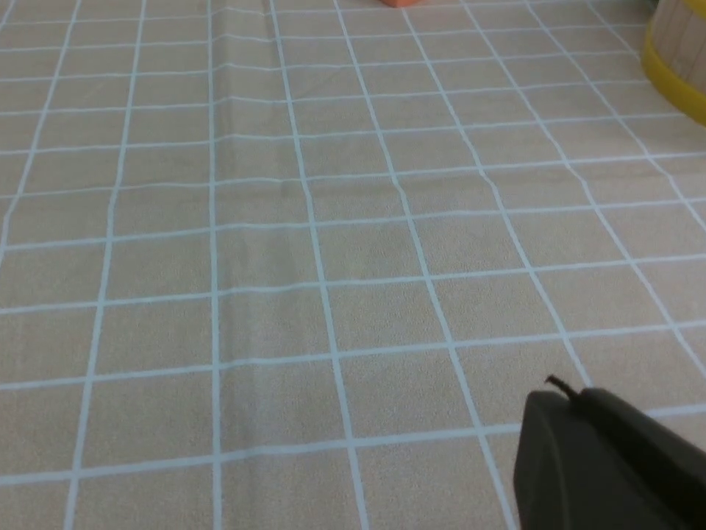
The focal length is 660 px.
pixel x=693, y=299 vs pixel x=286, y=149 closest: pixel x=693, y=299
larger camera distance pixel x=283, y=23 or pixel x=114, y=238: pixel x=283, y=23
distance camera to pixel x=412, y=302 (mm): 288
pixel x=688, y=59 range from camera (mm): 404
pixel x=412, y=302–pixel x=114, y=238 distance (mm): 142
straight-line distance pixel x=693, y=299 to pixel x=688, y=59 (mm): 178
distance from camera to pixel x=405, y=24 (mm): 482
